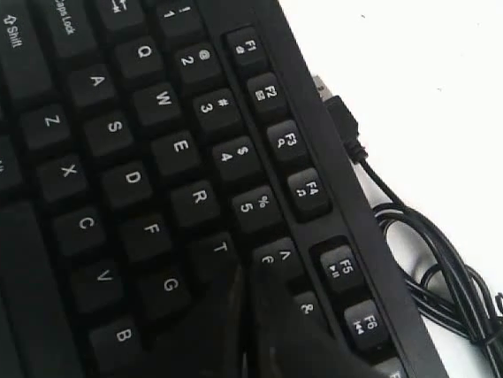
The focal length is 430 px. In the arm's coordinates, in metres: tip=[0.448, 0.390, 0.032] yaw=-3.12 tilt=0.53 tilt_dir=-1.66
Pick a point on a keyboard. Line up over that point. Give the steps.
Keyboard: pixel (148, 143)
Where the gripper would land: (239, 309)
Offset right in the image ≈ -0.032 m
Offset up in the image ≈ 0.056 m
Image right, in the arm's axes = (cos(yaw), sin(yaw)) = (cos(-3.12), sin(-3.12)) = (-1.000, -0.022)
Image up, in the arm's axes = (-sin(yaw), cos(yaw)) = (0.022, -1.000)
Move = offset right × image right + offset up × image up = -0.032 × (-1.000, -0.022) + 0.056 × (0.022, -1.000) = (0.033, -0.055) m
Goal = tip + move = (0.448, 0.390) + (0.033, -0.055) = (0.481, 0.335) m
Distance to move = √(0.033² + (-0.055)²) = 0.064 m
Lined up to begin with (within 0.02 m)? 0.064 ≥ 0.02, so no
